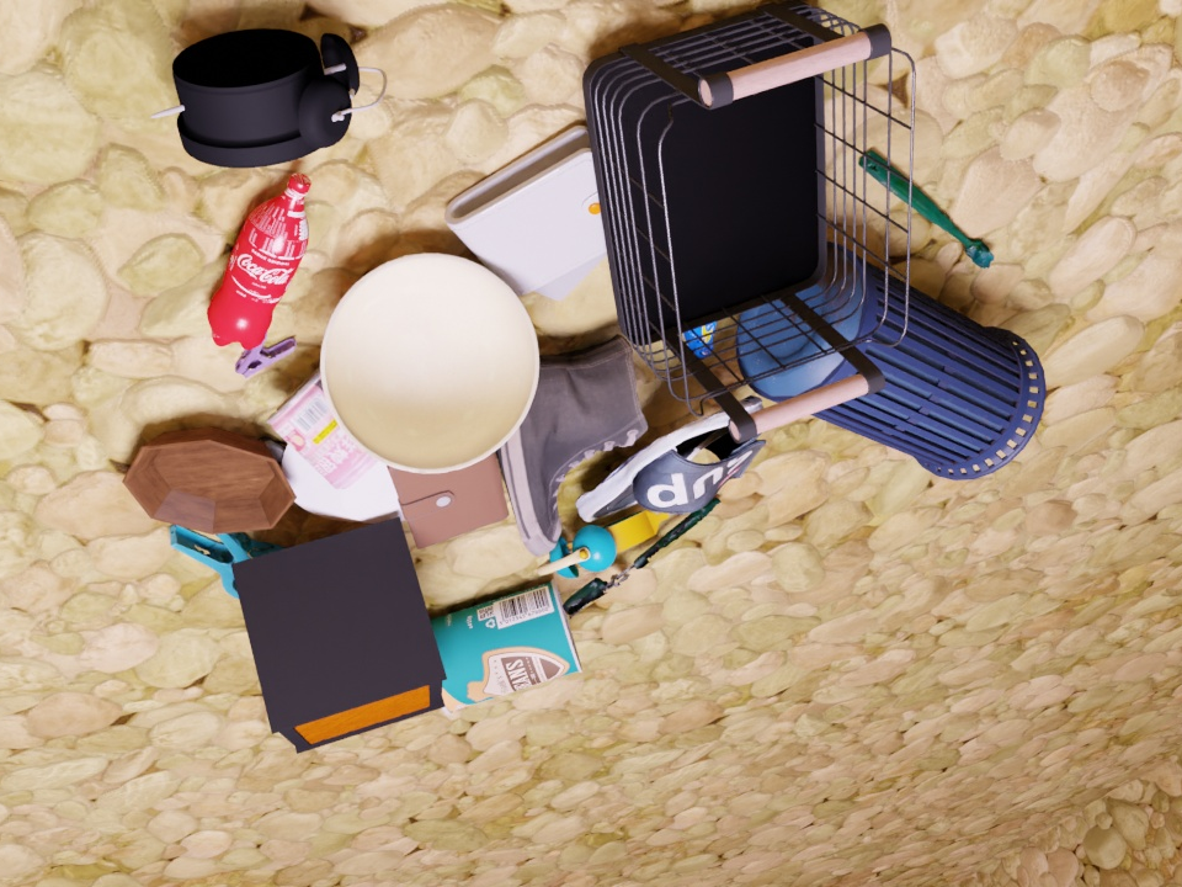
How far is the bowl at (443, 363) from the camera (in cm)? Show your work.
Opposite edges: (319, 363), (540, 363)
Physical size parallel to the image plane ≈ 15.7 cm
Size in pixels = 540 − 319 = 221 px
Focal length ≈ 1130 px
Distance from the camera = focal length × physical size ÷ size in pixels = 1130 × 15.7 ÷ 221 = 80.3 cm
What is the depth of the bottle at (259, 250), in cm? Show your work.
Opposite edges: (300, 173), (227, 346)
Physical size parallel to the image plane ≈ 12.3 cm
Size in pixels = √((300 − 227)² + (346 − 173)²) = 188 px
Distance from the camera = focal length × physical size ÷ size in pixels = 1130 × 12.3 ÷ 188 = 73.9 cm
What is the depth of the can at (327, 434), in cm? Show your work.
Opposite edges: (291, 396), (361, 476)
Physical size parallel to the image plane ≈ 7.9 cm
Size in pixels = √((361 − 291)² + (476 − 396)²) = 106 px
Distance from the camera = focal length × physical size ÷ size in pixels = 1130 × 7.9 ÷ 106 = 84.2 cm
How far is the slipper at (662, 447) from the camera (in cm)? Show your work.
Opposite edges: (580, 519), (752, 396)
Physical size parallel to the image plane ≈ 17.9 cm
Size in pixels = √((752 − 580)² + (519 − 396)²) = 211 px
Distance from the camera = focal length × physical size ÷ size in pixels = 1130 × 17.9 ÷ 211 = 95.9 cm
